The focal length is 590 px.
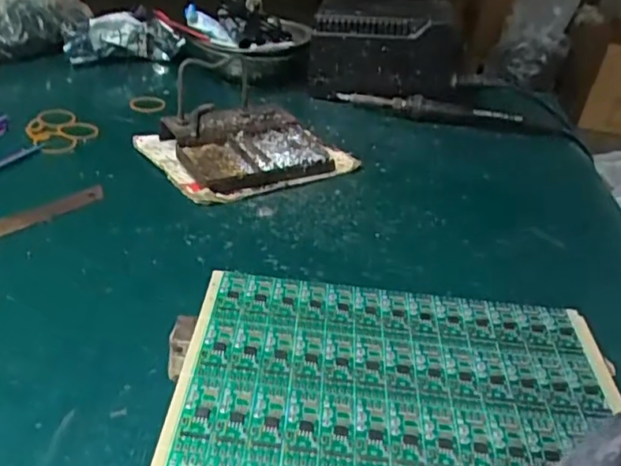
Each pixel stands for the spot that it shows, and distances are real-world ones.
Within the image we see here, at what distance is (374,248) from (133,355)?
0.177 m

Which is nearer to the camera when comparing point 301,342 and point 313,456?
point 313,456

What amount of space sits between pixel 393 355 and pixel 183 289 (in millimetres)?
143

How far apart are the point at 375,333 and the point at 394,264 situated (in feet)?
0.438

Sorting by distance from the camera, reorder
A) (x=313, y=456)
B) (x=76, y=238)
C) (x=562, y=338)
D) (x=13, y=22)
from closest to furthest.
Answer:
(x=313, y=456)
(x=562, y=338)
(x=76, y=238)
(x=13, y=22)

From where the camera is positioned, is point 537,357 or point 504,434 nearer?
point 504,434

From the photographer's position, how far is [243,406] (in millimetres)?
209

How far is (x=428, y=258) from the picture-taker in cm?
39.0

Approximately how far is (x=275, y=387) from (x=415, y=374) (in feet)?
0.179

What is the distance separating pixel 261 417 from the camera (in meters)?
0.205

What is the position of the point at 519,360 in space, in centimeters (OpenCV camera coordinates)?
(8.4, 5.1, 24.3)

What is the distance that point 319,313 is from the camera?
0.255 metres

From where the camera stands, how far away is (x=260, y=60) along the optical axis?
0.615 metres

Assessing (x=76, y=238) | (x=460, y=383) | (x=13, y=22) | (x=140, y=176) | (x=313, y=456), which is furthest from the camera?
(x=13, y=22)

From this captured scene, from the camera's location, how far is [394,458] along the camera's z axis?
198 mm

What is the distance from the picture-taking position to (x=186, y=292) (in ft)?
1.089

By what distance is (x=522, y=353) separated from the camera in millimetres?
247

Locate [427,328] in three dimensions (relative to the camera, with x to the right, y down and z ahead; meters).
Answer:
(0.050, 0.040, 0.255)

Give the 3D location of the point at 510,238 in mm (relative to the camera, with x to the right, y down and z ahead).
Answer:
(141, 4, 427)

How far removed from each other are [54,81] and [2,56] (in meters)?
0.058

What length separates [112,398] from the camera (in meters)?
0.263

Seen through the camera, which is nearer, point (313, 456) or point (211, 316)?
point (313, 456)

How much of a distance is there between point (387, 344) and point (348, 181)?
244mm
